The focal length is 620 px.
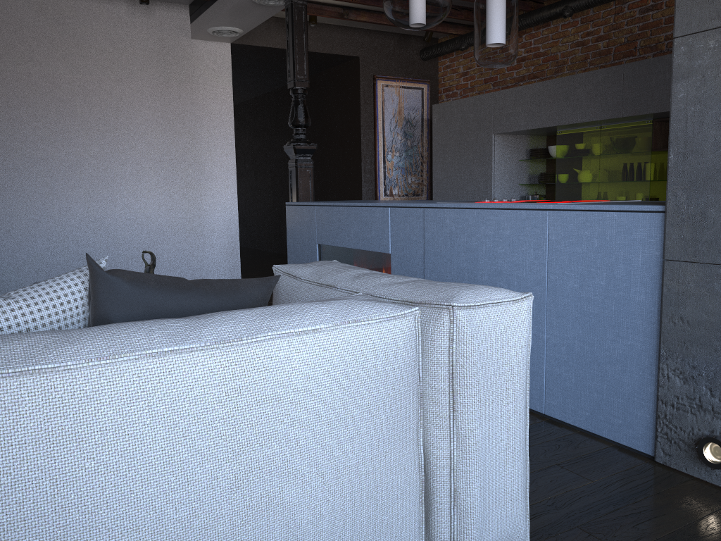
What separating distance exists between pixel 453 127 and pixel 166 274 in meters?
3.24

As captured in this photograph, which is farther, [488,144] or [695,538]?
[488,144]

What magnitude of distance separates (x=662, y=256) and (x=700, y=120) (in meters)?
0.43

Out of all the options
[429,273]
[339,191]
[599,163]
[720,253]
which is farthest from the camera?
[339,191]

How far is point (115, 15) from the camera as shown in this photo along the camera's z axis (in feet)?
18.8

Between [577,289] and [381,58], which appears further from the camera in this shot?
[381,58]

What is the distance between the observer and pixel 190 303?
140 centimetres

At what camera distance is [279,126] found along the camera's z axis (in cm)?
910

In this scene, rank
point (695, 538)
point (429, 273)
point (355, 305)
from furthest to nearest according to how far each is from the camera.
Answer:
point (429, 273) → point (695, 538) → point (355, 305)

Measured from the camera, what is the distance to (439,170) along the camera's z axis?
663 centimetres

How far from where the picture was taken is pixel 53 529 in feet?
3.24

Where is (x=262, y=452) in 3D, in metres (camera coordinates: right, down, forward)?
(-0.18, 0.33, 1.16)

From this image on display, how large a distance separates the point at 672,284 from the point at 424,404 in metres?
1.00

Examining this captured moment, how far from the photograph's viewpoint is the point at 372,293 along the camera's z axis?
1.68m

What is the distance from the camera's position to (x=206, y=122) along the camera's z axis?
6.25 meters

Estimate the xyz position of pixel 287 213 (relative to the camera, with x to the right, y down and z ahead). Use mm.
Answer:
(-521, -439, 4464)

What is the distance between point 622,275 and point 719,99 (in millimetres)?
617

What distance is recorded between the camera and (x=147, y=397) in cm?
108

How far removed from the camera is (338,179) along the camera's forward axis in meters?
7.71

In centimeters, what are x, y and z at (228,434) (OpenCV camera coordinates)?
(-24, 29, 113)

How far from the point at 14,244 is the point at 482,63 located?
179 inches

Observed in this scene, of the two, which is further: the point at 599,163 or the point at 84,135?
the point at 84,135

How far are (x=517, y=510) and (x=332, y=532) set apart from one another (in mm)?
525
